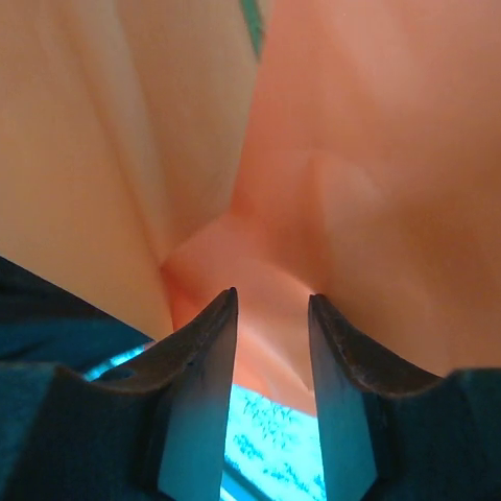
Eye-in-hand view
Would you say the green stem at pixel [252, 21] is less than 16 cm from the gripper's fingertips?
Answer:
yep
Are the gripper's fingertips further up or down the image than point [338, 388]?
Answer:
up
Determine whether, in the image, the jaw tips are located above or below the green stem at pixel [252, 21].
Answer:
below
